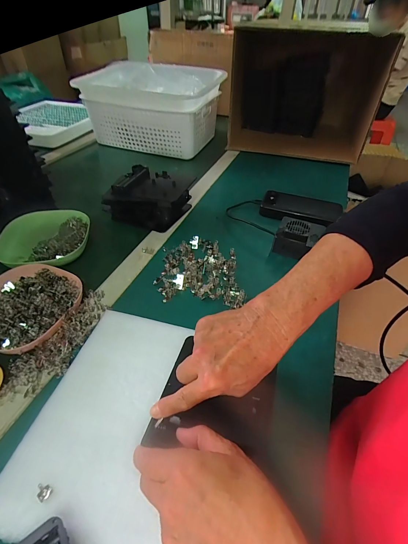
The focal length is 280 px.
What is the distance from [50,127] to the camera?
862mm

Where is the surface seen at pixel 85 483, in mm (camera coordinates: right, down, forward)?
(-103, 184, 242)

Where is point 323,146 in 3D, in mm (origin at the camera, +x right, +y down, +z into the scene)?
(426, -447, 988)

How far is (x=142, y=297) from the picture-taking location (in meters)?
0.407

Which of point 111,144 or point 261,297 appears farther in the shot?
point 111,144

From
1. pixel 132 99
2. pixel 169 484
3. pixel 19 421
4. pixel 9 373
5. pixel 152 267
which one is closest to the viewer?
pixel 169 484

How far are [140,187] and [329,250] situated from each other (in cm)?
37.4

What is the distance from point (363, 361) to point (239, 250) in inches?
37.54

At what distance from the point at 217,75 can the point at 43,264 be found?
0.715 meters

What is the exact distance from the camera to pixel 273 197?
0.576 m

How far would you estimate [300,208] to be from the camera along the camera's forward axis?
553 millimetres

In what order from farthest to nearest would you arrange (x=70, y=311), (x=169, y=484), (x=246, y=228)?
(x=246, y=228) → (x=70, y=311) → (x=169, y=484)

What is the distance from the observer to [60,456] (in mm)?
255

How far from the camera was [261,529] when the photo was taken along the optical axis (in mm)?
180

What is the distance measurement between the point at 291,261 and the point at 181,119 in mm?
474

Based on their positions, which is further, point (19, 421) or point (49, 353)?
point (49, 353)

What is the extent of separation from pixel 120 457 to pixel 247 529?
0.429 feet

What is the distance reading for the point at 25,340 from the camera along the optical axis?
33.8 cm

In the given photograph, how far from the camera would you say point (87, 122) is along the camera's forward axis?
2.692 ft

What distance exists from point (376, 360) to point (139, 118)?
1.214 metres

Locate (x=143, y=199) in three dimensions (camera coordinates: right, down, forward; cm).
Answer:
(-10.9, -13.0, 50.0)

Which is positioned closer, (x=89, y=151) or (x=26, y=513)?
(x=26, y=513)

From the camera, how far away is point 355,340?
3.873 feet
